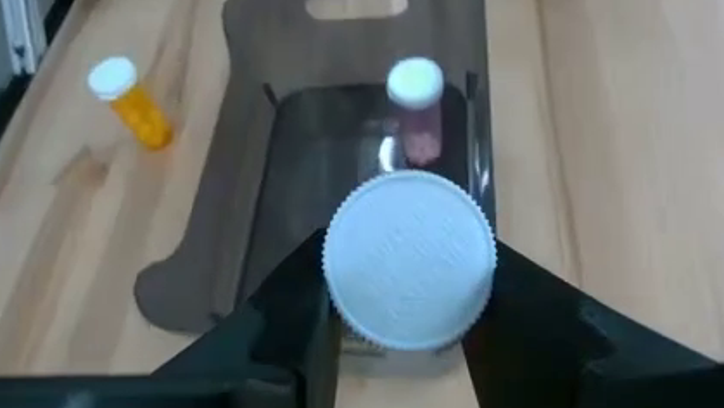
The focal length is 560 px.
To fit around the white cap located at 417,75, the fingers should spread 27 mm.
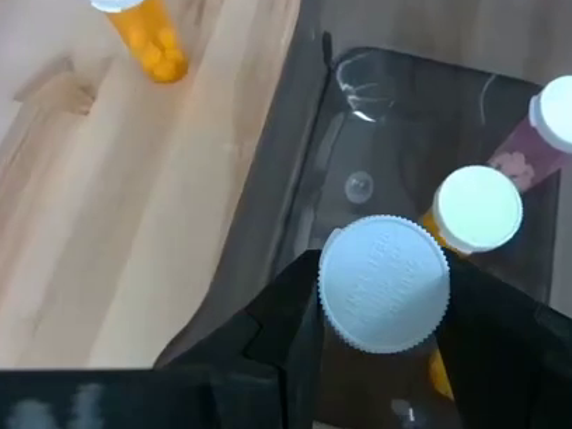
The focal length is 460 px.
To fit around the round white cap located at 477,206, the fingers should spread 27 mm.
